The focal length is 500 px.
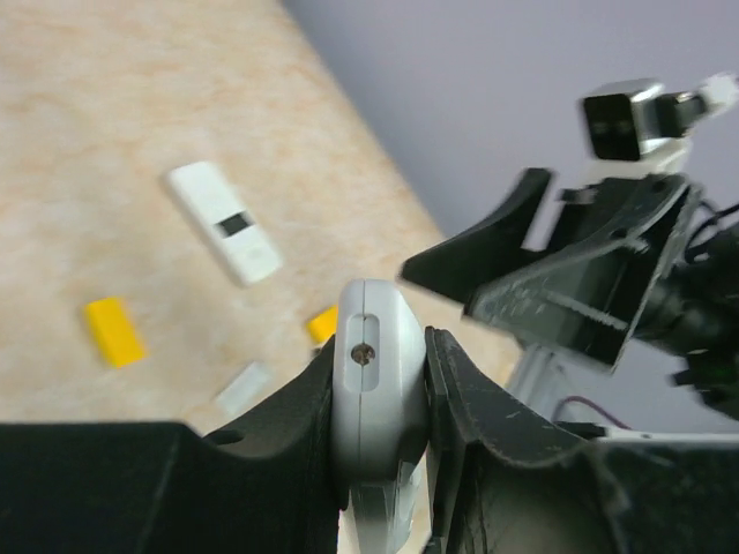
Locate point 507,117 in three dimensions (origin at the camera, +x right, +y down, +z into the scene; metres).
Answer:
(0.202, -0.233, 0.718)

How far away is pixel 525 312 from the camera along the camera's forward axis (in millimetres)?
227

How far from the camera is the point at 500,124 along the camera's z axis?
727 mm

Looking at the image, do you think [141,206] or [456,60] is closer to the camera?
[141,206]

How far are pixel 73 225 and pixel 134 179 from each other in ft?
0.253

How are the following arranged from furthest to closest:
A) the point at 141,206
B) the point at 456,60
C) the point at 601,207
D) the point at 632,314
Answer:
the point at 456,60 → the point at 141,206 → the point at 601,207 → the point at 632,314

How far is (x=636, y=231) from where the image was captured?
224mm

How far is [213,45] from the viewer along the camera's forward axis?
2.028 ft

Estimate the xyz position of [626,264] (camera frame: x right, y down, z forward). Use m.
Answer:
(0.127, -0.006, 0.240)

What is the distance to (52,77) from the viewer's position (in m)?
0.458

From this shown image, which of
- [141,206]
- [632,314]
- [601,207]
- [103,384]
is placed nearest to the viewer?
[632,314]

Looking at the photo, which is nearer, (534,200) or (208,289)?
(534,200)

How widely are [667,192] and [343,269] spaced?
1.354 feet

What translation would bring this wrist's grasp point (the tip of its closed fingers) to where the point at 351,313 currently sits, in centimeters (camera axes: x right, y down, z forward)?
(-1.1, -1.1, -3.4)

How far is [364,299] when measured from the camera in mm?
117

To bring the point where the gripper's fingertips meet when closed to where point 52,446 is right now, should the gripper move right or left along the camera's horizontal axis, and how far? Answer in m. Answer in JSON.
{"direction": "left", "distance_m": 0.028}

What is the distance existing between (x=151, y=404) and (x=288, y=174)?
316 millimetres

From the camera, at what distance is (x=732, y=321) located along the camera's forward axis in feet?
0.987

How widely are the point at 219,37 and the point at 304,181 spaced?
0.701 ft

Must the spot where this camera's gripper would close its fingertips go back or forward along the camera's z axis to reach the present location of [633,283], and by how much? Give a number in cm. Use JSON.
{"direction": "forward", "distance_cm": 8.6}

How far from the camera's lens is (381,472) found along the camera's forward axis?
10.1 centimetres

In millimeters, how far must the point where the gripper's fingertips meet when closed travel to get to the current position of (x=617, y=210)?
174

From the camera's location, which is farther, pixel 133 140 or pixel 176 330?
pixel 133 140

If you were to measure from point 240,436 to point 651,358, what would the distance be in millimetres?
831

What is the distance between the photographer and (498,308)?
0.221m

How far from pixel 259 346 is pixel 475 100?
1.606ft

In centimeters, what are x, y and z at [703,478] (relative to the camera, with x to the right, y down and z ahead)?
(2.3, 1.4, 3.2)
